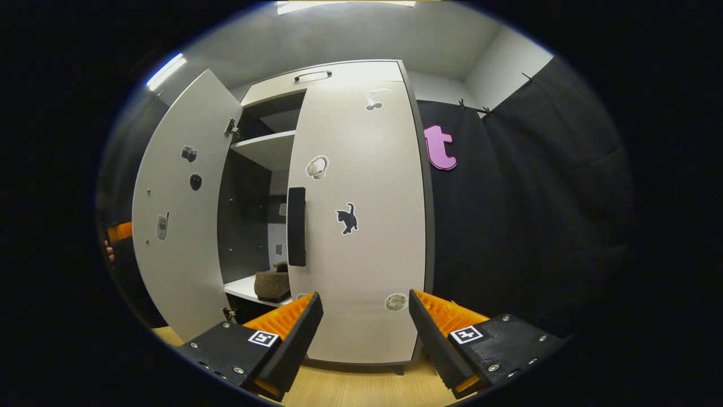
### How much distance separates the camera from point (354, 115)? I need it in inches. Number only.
12.9

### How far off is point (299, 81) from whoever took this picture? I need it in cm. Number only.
37.6

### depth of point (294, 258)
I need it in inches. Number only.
10.1

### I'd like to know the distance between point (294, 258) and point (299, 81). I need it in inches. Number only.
20.8

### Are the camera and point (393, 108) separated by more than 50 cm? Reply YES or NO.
NO.

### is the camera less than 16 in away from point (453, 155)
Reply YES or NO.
NO.

